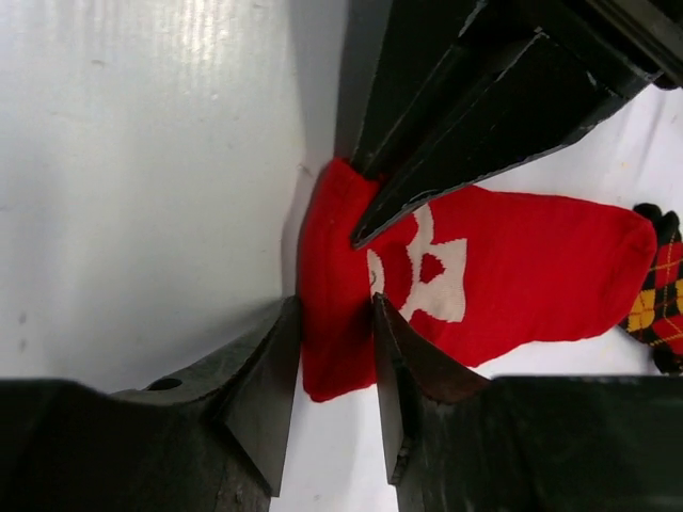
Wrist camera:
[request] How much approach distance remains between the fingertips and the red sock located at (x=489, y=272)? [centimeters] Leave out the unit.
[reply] 3.6
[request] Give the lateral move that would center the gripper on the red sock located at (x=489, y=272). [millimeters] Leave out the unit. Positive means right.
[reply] +69
